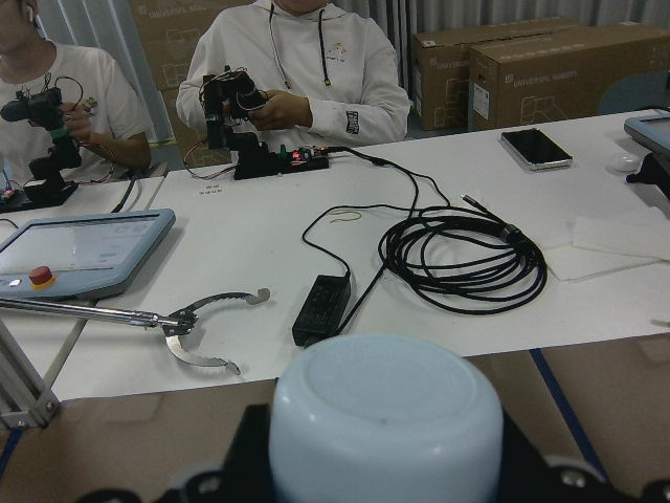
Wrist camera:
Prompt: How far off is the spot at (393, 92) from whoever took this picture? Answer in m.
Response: Approximately 1.264 meters.

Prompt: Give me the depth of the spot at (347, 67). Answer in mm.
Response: About 1229 millimeters from the camera.

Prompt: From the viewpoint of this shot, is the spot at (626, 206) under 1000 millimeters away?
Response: yes

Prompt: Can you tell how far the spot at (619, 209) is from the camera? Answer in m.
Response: Close to 0.741 meters.

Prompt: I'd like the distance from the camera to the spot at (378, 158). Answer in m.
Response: Depth: 0.972 meters.

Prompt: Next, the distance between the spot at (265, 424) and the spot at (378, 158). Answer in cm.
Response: Roughly 86.9 centimeters.

